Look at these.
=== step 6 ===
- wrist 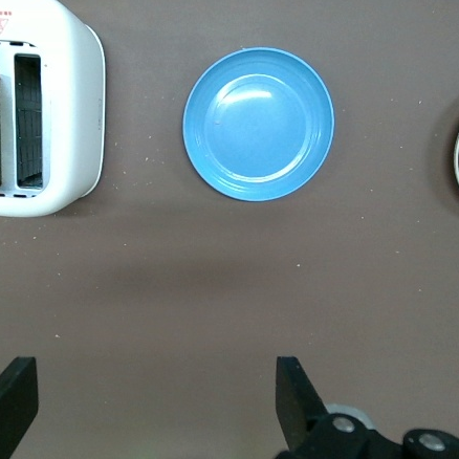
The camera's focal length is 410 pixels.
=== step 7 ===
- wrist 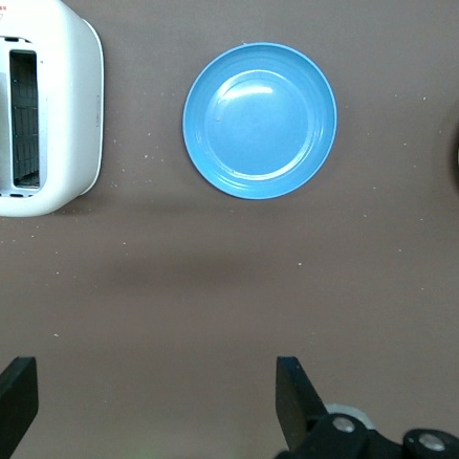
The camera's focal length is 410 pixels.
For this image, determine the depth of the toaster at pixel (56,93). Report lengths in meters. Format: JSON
{"result_m": 0.379}
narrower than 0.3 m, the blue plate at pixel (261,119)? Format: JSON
{"result": true}
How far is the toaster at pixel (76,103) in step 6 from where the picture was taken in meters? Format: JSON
{"result_m": 0.404}
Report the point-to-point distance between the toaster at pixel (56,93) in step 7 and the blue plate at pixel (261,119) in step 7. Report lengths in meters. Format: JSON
{"result_m": 0.272}
